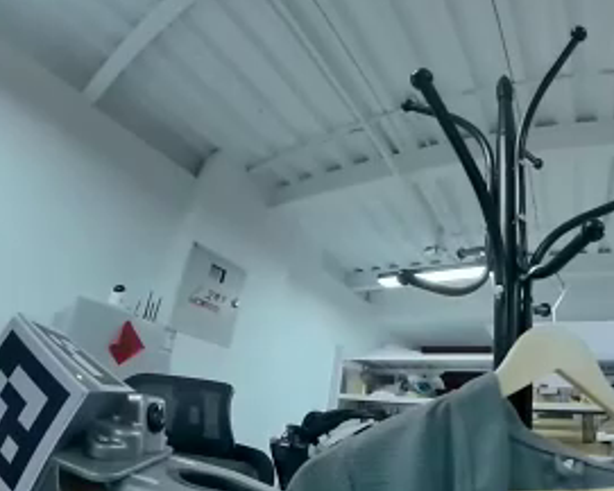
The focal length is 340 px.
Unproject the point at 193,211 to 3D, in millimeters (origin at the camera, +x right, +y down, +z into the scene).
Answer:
(-720, -228, 2348)

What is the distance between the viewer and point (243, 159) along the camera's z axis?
8.774ft

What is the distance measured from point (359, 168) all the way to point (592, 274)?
2.17 meters

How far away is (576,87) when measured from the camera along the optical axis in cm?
137.4

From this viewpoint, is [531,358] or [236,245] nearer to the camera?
[531,358]

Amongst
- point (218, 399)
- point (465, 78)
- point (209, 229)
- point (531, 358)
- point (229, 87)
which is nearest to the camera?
point (531, 358)

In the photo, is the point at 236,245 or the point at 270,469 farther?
the point at 236,245

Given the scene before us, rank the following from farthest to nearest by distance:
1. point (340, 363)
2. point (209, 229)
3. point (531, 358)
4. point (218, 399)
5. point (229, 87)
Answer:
point (340, 363) > point (209, 229) > point (229, 87) > point (218, 399) > point (531, 358)

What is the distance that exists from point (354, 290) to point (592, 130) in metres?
2.68

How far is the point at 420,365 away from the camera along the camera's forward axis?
10.066 ft

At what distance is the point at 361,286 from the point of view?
3.65 metres

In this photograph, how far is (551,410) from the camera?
6.084ft

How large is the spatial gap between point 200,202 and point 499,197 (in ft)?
7.30

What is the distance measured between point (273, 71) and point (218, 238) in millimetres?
1082

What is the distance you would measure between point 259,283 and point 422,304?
1947 mm

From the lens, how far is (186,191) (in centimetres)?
254.1

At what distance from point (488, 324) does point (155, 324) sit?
315.2 centimetres

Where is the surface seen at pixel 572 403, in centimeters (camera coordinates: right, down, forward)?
(190.7, 109.1, 179.5)

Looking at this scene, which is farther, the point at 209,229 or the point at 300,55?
the point at 209,229

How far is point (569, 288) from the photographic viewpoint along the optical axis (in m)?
2.63

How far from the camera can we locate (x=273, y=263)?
9.150ft

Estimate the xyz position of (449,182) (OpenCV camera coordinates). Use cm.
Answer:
(94.8, -47.9, 229.6)

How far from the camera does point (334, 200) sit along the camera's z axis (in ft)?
8.66
